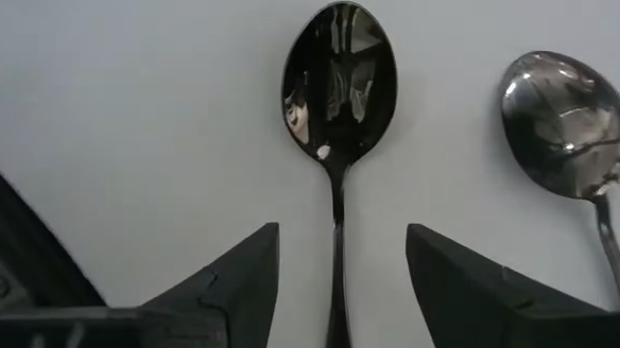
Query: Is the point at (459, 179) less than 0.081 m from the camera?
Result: No
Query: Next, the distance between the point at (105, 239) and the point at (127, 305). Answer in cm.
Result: 3.2 cm
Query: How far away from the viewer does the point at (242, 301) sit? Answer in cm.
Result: 6.0 cm
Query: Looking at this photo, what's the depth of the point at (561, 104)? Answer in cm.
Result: 11.5 cm
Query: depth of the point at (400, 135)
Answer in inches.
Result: 4.9 in
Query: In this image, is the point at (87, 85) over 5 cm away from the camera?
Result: Yes
